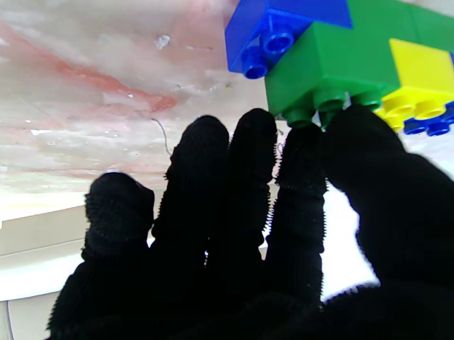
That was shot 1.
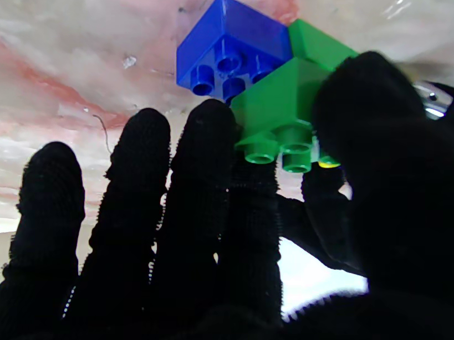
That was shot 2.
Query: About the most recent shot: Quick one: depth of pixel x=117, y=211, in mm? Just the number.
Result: 93
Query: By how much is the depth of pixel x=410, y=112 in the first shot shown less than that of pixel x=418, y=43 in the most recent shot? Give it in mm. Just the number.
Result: 36
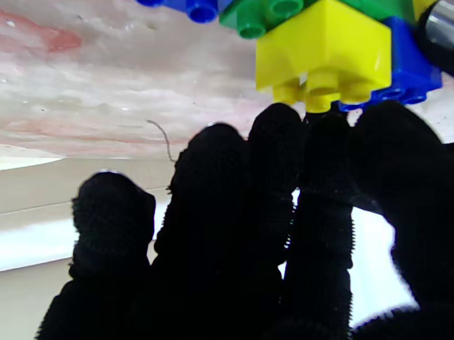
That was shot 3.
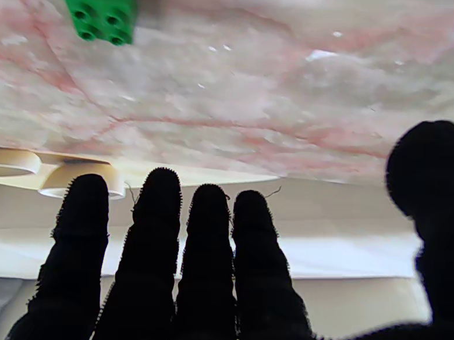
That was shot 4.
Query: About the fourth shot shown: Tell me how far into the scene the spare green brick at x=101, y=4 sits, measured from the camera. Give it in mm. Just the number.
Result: 148
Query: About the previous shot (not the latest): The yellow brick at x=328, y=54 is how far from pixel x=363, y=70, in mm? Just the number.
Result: 14
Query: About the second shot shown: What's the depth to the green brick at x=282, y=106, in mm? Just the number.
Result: 97
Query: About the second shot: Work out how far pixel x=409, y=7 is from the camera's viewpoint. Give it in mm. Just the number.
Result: 120
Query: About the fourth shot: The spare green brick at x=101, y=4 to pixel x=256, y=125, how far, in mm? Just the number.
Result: 194
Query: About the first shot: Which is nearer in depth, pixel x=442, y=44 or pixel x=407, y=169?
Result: pixel x=407, y=169
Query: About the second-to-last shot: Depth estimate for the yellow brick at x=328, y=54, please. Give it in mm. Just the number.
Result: 83
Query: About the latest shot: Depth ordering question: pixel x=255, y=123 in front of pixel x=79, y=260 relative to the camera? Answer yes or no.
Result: no
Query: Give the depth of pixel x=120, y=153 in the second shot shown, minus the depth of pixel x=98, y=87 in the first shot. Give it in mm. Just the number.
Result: -40
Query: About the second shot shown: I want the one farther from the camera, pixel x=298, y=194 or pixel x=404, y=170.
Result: pixel x=298, y=194
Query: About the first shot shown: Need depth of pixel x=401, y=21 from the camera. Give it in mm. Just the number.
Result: 94
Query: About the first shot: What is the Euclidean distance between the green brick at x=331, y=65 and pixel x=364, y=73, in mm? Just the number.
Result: 12
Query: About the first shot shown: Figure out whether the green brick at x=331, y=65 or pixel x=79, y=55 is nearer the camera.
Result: green brick at x=331, y=65
